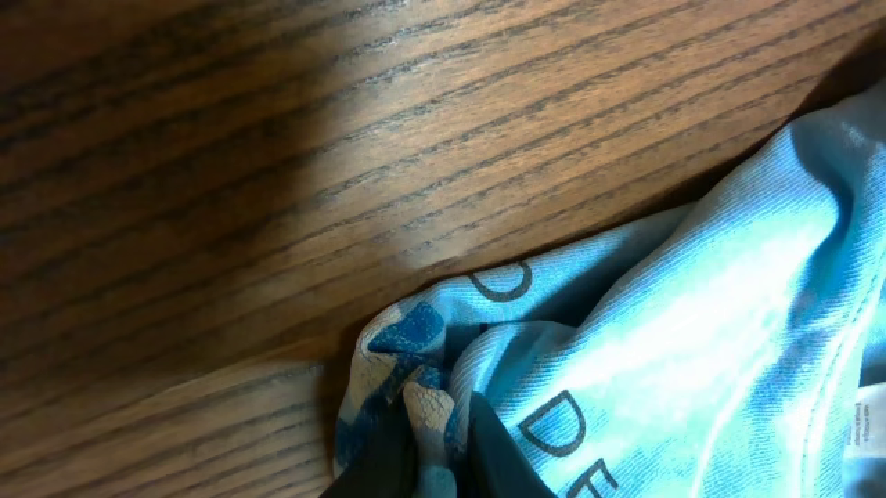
Where is the blue cloth located at (659, 347) relative to the white tag in the image, left or right? Answer: left
If someone slid the white tag over to the blue cloth located at (659, 347), would it travel up or down in the frame? Answer: up
